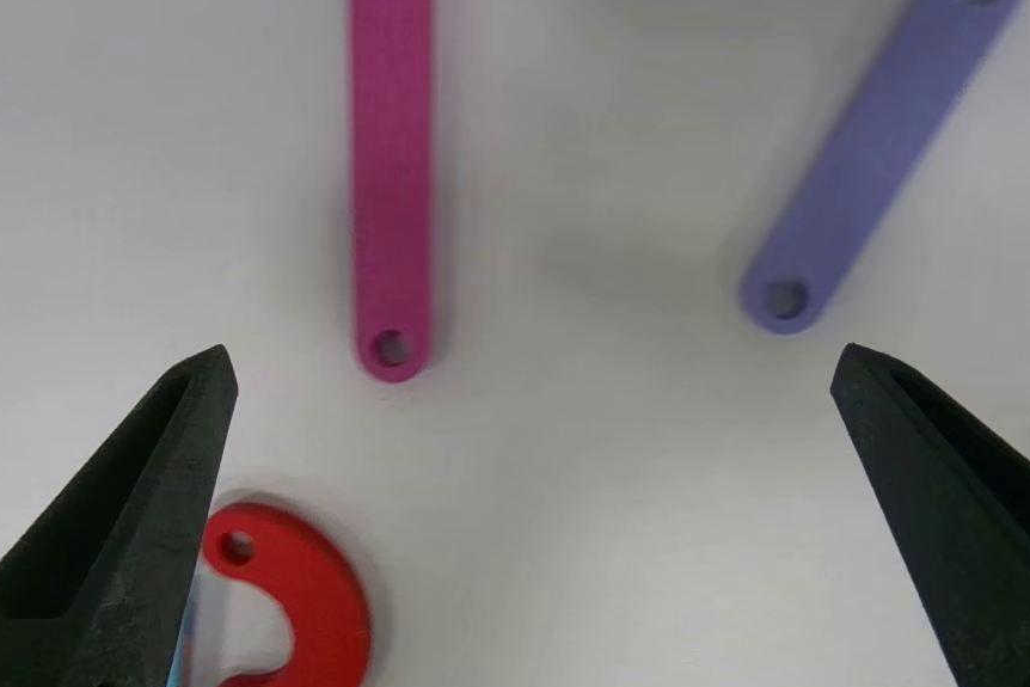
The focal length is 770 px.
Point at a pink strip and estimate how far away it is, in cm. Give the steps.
Pixel: (392, 181)
Edges: (351, 181), (431, 181)
Apparent size = 431 - 351 = 80 px
Actual size ~ 1.8 cm
Depth = focal length * actual size / apparent size = 770 * 1.8 / 80 = 17.3 cm
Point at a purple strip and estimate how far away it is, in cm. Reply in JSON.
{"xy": [880, 146], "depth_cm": 16.3}
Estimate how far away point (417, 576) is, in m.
0.203
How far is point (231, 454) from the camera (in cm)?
20.1
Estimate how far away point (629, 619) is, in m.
0.199
